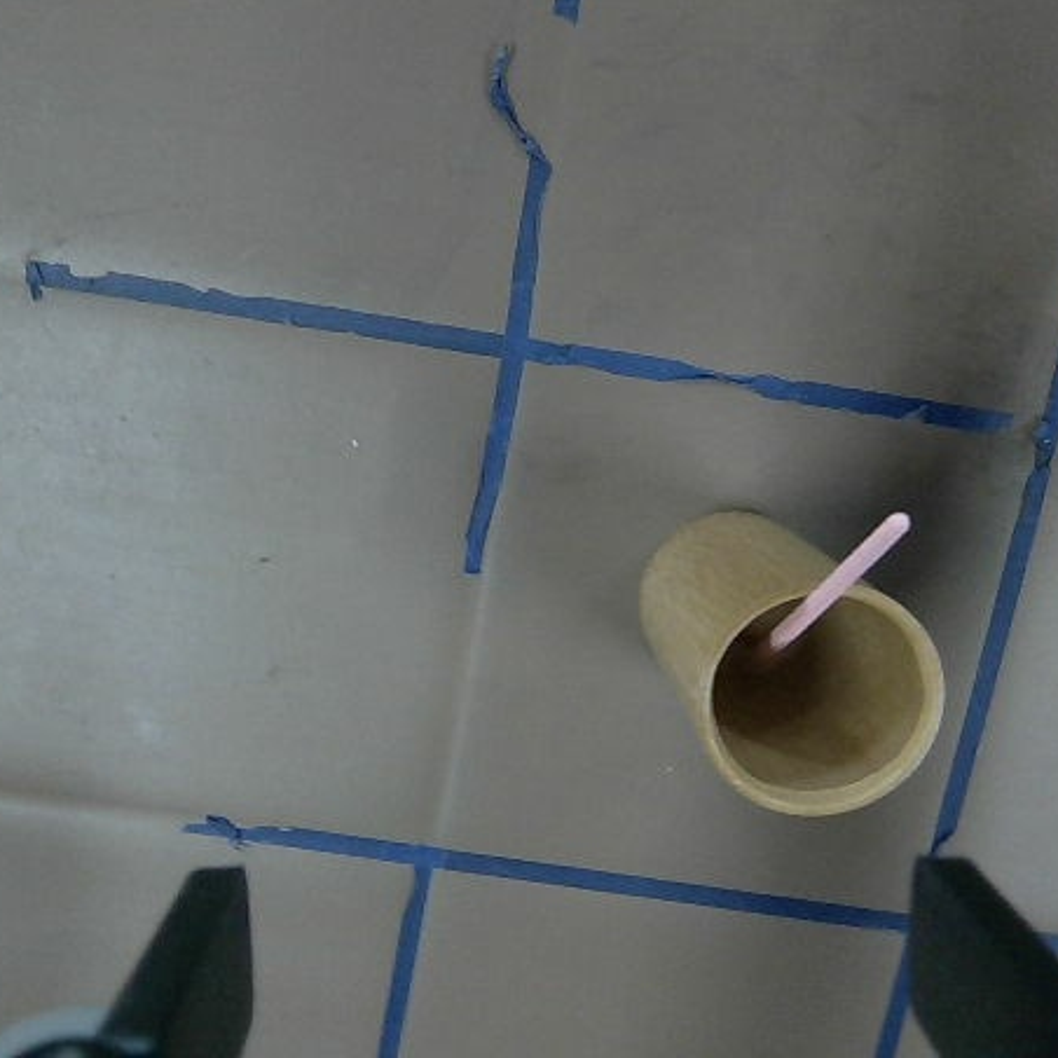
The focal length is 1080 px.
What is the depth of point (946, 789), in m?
0.503
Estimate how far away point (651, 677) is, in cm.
49.1
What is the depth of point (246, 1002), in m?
0.144
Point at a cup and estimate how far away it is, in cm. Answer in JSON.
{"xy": [813, 731], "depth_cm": 41.7}
